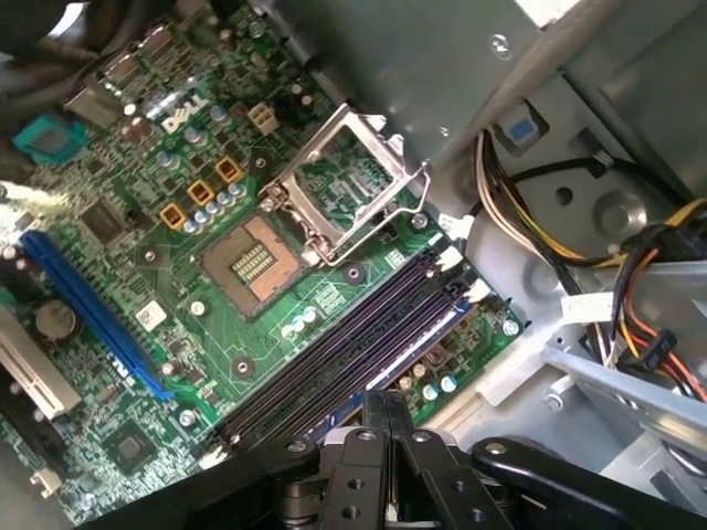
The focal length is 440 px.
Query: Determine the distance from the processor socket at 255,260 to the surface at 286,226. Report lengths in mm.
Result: About 23mm
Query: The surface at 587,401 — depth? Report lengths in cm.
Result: About 23.9cm
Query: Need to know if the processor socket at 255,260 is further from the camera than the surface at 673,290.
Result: Yes
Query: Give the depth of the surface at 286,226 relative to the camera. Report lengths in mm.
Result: About 224mm
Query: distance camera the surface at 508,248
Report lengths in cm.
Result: About 23.5cm
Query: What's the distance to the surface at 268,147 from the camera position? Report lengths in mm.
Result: About 226mm
